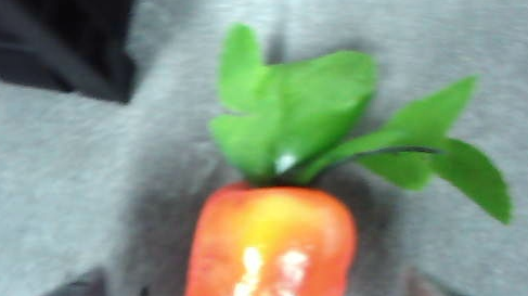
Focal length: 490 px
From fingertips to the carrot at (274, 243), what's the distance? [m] Roughly 0.027m.
